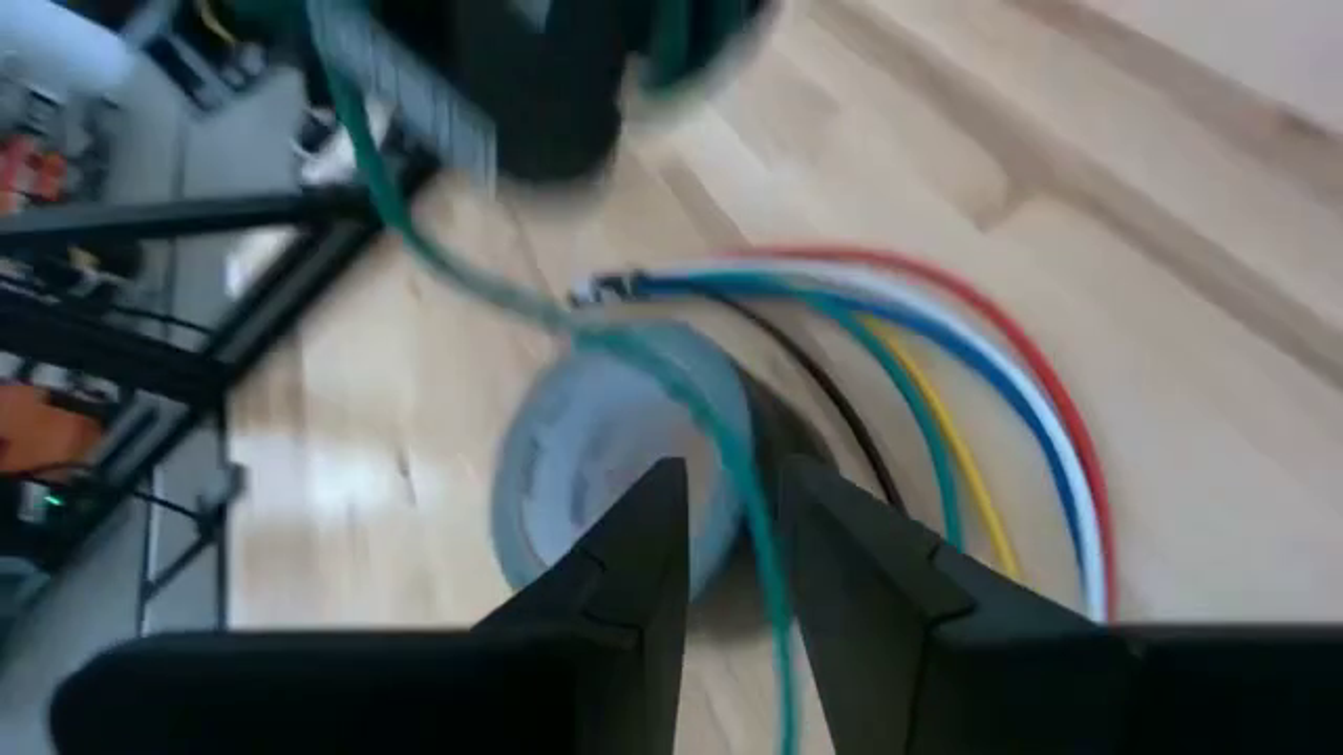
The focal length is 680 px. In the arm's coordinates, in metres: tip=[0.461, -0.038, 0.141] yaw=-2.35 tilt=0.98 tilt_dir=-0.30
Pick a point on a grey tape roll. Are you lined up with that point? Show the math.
Grey tape roll: at (599, 462)
Spot straight below the gripper: (959, 600)
Error right in the picture ≈ -0.118 m
Error up in the picture ≈ 0.057 m
Picture right, in the arm's axes = (cos(yaw), sin(yaw)) = (cos(-2.35), sin(-2.35)) = (-0.703, -0.711)
Picture up, in the arm's axes = (-sin(yaw), cos(yaw)) = (0.711, -0.703)
Move = error right · picture right + error up · picture up = -0.118 · (-0.703, -0.711) + 0.057 · (0.711, -0.703) = (0.123, 0.044) m
New position = tip + move = (0.461, -0.038) + (0.123, 0.044) = (0.584, 0.006) m
Length of the move = √(0.123² + 0.044²) = 0.131 m
Lined up (within 0.02 m)? 0.131 ≥ 0.02, so no
